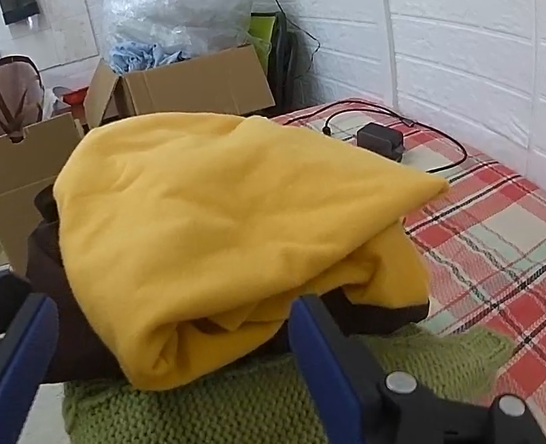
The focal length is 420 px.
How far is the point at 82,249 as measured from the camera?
0.553 ft

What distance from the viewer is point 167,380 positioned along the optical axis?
147 millimetres

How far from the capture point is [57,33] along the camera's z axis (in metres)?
1.608

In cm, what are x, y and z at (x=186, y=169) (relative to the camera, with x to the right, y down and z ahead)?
(-4.0, -2.5, 19.3)

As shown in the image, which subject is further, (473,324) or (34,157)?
(34,157)

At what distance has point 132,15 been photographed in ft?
2.858

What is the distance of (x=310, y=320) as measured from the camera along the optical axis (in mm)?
107

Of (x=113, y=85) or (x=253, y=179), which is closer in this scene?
(x=253, y=179)

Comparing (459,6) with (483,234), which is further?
(459,6)

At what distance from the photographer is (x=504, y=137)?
55.7cm

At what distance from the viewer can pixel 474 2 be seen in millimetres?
504

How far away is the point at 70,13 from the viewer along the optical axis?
5.225 feet

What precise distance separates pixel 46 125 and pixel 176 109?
28.8cm

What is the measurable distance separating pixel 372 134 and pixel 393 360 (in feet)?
1.558

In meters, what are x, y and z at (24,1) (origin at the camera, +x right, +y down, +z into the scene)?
(-1.070, -1.007, 1.450)

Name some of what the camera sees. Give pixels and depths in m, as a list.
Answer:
- green knit [188, 442]: 0.151 m
- black charger [382, 139]: 0.597 m
- yellow garment [229, 217]: 0.180 m

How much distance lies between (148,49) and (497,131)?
29.25 inches

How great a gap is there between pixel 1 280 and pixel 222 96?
2.811 feet
